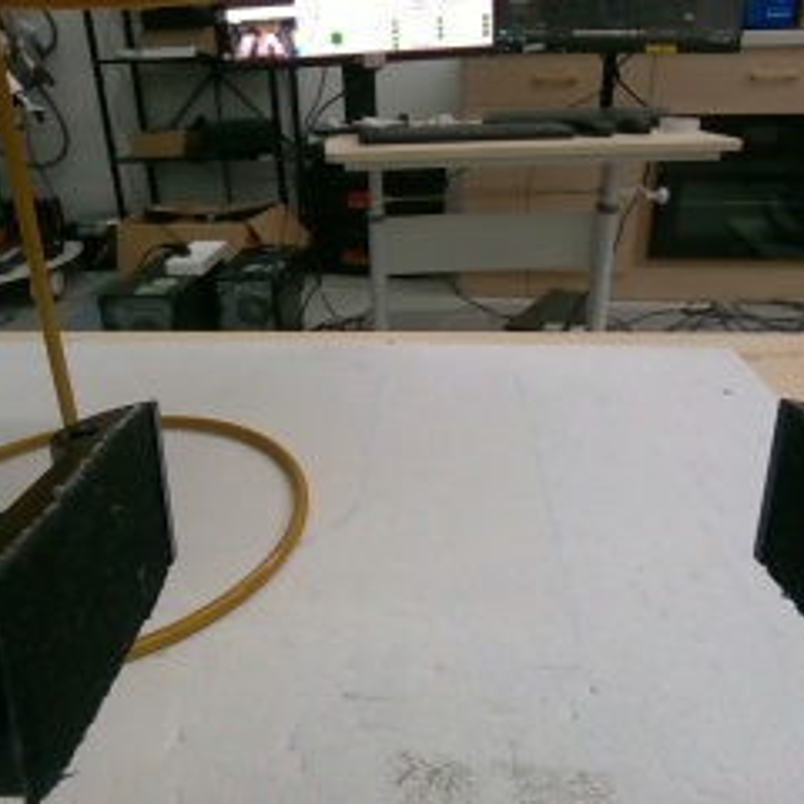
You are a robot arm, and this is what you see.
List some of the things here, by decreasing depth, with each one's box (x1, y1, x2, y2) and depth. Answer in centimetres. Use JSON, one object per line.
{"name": "black metal shelf", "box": [84, 10, 302, 218], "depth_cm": 309.8}
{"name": "cardboard box", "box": [131, 131, 201, 157], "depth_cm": 296.5}
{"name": "cardboard box", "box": [141, 27, 221, 57], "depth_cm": 294.2}
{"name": "cardboard box", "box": [117, 204, 308, 278], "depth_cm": 251.6}
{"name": "wooden drawer cabinet", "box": [462, 54, 650, 107], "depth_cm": 237.3}
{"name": "white standing desk", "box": [325, 131, 740, 332], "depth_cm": 193.8}
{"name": "black keyboard", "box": [482, 107, 653, 134], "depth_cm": 162.2}
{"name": "black keyboard", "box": [358, 121, 576, 144], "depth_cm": 149.3}

